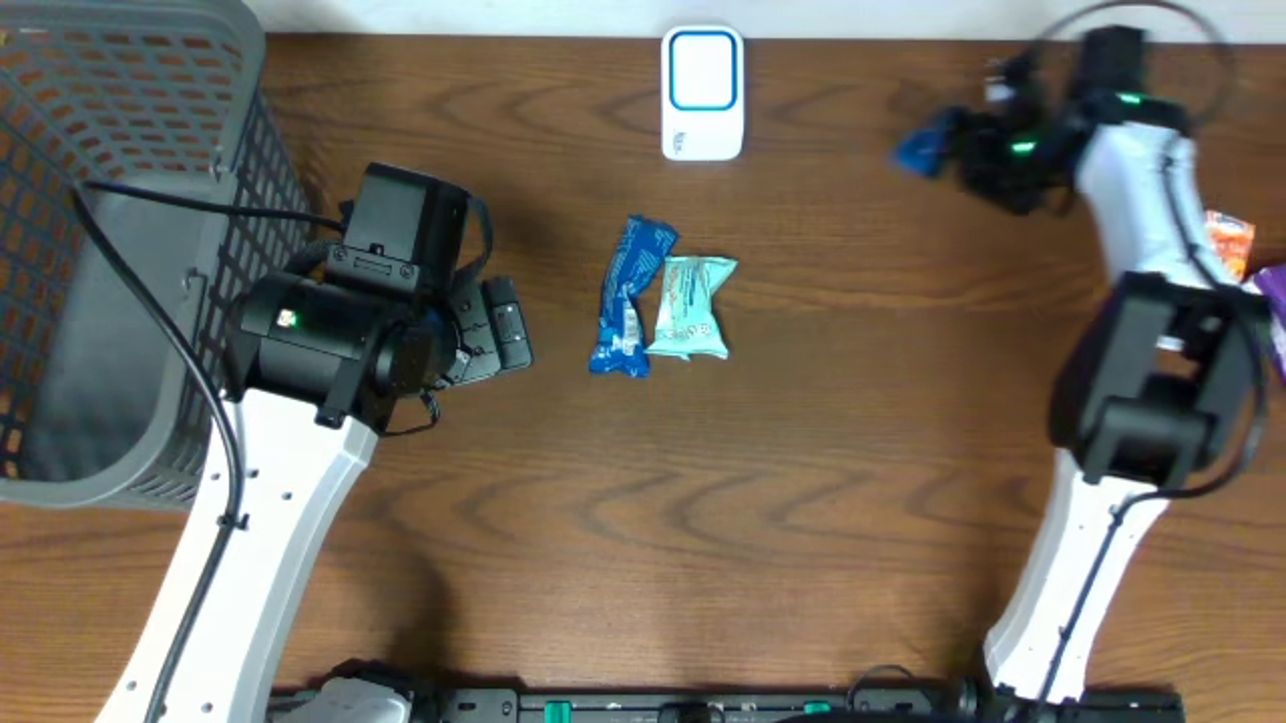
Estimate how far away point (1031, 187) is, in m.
0.837
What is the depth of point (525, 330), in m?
0.631
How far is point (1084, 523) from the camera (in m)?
0.614
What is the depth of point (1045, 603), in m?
0.646
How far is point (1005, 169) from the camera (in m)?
0.841
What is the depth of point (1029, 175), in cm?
82.2
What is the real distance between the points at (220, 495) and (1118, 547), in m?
0.551
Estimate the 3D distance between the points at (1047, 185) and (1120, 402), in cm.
32.1
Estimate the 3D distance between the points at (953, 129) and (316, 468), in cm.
67.4
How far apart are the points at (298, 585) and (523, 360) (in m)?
0.239
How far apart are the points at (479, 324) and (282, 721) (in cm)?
27.6
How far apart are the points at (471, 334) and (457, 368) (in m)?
0.025
